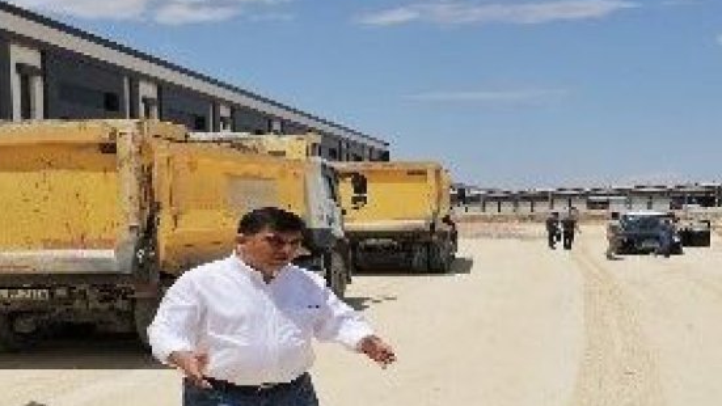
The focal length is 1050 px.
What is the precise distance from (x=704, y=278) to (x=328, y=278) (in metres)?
9.30

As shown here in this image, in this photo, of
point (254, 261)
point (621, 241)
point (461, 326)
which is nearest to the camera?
point (254, 261)

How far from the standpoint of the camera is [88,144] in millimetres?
10195

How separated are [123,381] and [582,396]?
4041 mm

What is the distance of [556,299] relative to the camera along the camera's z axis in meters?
17.1

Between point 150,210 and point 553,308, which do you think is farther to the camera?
point 553,308

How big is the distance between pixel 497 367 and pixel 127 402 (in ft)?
11.4

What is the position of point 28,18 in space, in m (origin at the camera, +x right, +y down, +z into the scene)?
(-11.80, -6.49, 38.87)

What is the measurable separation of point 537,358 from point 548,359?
134 mm

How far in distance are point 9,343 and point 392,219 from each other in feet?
46.0

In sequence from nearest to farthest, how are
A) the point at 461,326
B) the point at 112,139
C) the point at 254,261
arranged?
the point at 254,261 → the point at 112,139 → the point at 461,326

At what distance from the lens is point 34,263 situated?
33.3ft

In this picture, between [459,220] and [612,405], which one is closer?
[612,405]

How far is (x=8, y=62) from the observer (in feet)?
123

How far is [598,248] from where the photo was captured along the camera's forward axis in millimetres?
38546

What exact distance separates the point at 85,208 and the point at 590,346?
5420mm

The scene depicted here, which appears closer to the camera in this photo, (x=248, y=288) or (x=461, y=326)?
(x=248, y=288)

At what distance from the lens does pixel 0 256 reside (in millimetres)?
10256

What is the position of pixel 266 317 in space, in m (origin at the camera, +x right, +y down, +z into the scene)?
(-0.36, 0.45, 4.05)

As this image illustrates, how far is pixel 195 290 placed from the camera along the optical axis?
4056 millimetres

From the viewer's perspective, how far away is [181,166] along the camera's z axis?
1071 centimetres

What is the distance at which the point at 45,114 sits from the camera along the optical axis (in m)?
40.4

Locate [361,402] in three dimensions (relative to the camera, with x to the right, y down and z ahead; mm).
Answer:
(3, 1572, 8147)
